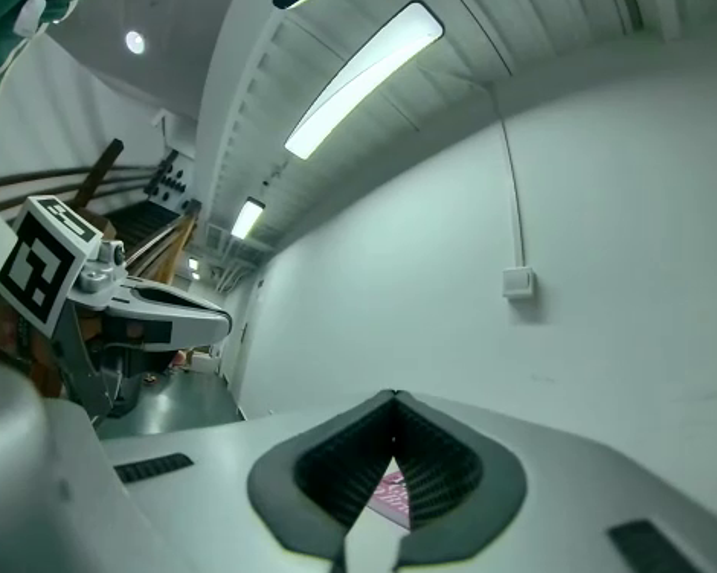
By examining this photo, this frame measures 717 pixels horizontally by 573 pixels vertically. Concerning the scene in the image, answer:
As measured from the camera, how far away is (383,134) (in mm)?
1516

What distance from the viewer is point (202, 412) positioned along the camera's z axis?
7.936ft

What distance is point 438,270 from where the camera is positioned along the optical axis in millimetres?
851

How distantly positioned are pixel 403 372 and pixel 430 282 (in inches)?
14.23

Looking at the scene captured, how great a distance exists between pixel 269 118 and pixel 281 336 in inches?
71.04

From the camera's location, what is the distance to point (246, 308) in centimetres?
410.0

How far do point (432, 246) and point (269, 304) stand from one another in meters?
2.284

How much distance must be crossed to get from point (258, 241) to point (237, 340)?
71.25 inches

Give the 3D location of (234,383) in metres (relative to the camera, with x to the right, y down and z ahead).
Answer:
(-1.893, 1.438, 3.205)

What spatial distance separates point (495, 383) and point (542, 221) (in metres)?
0.515

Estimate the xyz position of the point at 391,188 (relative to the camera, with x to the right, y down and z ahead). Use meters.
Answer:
(0.193, -0.614, 1.359)

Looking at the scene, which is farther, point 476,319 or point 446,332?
point 446,332

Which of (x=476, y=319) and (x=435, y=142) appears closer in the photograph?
(x=476, y=319)

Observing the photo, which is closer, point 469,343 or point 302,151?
point 469,343

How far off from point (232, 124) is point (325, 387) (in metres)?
2.080

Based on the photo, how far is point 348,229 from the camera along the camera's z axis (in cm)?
162.8

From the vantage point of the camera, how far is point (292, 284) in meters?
2.246

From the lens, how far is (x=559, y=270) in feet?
1.614

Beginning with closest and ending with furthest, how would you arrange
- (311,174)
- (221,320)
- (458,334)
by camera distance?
(221,320), (458,334), (311,174)

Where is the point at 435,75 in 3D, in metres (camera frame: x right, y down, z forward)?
(0.400, -1.223, 0.996)

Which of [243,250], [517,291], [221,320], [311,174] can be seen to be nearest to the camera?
[221,320]

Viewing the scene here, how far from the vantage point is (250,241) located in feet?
11.333

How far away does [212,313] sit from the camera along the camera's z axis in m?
0.173
